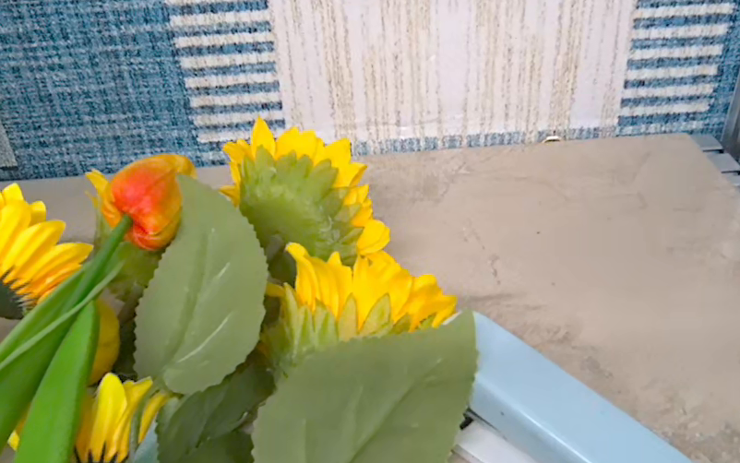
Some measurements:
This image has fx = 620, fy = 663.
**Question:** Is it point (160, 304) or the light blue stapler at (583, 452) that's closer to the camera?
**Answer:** the light blue stapler at (583, 452)

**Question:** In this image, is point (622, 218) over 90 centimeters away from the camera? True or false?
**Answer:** false

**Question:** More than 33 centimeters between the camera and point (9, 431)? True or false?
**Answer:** false

